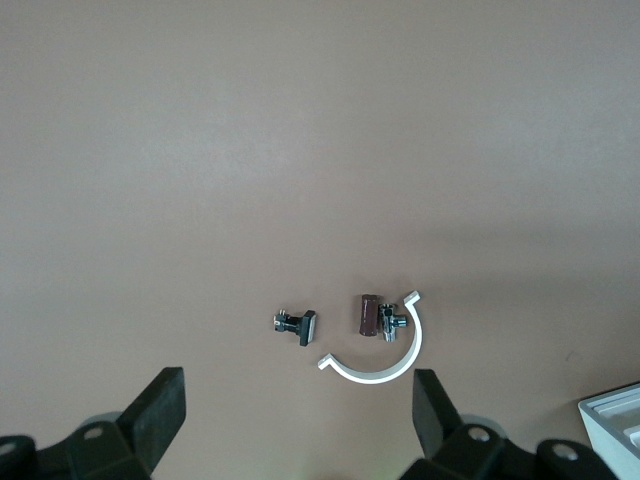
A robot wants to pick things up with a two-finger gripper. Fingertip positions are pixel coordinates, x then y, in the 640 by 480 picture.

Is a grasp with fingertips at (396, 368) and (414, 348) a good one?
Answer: No

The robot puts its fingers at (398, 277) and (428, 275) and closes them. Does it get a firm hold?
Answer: No

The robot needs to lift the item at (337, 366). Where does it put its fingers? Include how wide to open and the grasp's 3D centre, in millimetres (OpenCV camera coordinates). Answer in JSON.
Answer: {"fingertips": [[390, 357], [401, 376]], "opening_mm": 39, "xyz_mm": [120, 201, 633]}

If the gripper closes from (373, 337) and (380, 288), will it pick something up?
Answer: Yes

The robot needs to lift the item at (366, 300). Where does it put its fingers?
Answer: [[355, 303], [405, 329]]

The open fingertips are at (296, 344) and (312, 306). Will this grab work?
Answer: Yes

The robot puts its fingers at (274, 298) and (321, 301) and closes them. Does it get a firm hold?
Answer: No

